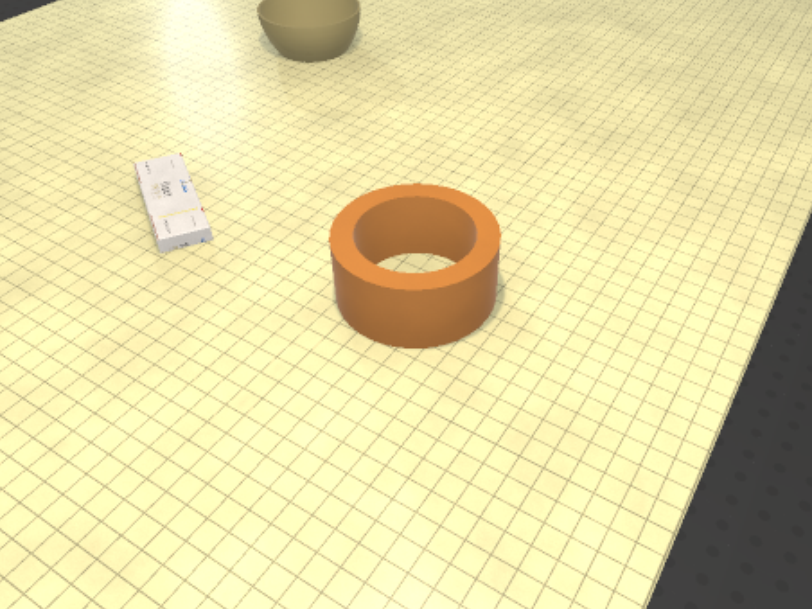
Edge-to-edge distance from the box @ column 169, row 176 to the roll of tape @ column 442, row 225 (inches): 3.9
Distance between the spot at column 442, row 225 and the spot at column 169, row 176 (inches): 8.6
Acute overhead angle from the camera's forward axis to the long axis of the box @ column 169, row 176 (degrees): 22
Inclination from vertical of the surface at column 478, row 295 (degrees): 0
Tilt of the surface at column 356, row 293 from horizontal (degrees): 90
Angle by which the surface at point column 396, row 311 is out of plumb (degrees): 0
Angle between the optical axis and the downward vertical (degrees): 46
